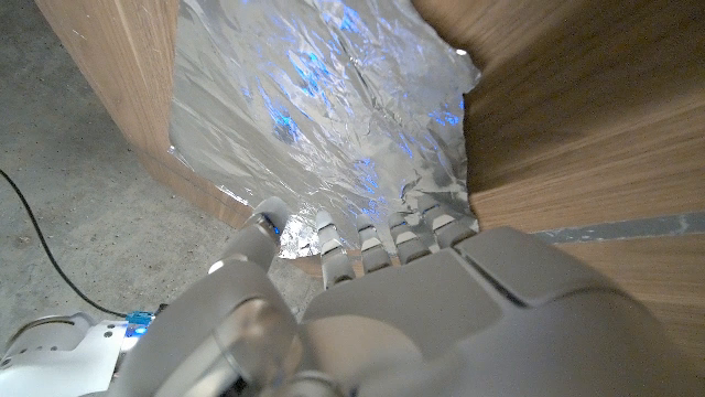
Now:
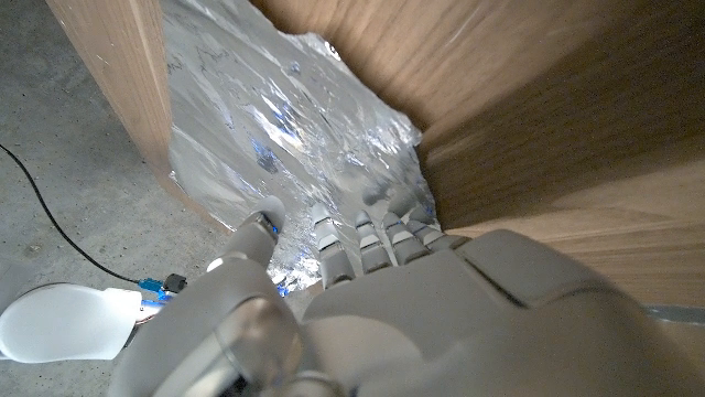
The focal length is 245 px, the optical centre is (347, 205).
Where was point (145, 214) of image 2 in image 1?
[135, 202]
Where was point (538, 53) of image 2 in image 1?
out of view
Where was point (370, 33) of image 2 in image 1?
out of view
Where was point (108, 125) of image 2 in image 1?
[89, 113]
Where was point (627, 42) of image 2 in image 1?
out of view
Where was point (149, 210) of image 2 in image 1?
[138, 197]
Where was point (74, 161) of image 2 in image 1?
[56, 151]
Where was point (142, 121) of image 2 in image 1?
[123, 95]
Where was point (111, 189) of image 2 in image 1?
[98, 178]
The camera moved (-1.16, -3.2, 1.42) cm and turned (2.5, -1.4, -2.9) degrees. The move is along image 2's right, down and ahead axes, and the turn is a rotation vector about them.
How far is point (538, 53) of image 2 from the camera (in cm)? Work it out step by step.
Same point in image 1: out of view, so can't triangulate
Depth by eye ≈ 7.9 cm
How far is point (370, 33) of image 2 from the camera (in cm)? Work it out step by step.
Same point in image 1: out of view, so can't triangulate
Depth by eye ≈ 9.8 cm
